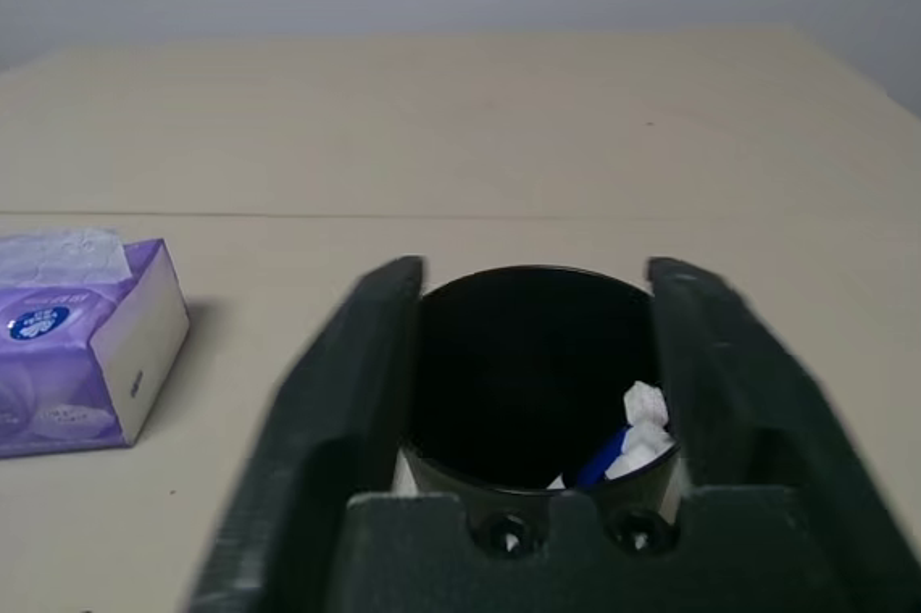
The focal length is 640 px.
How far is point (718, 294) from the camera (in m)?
0.106
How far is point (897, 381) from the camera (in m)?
0.309
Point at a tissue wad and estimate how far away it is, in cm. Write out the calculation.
Position in the image: (63, 366)
Opposite edges: (64, 287), (78, 449)
Size in pixels = sqrt((78 - 64)^2 + (449 - 287)^2) = 163 px
Actual size: about 7.4 cm
Depth = focal length * actual size / size in pixels = 640 * 7.4 / 163 = 29.1 cm
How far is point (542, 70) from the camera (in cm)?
81.2
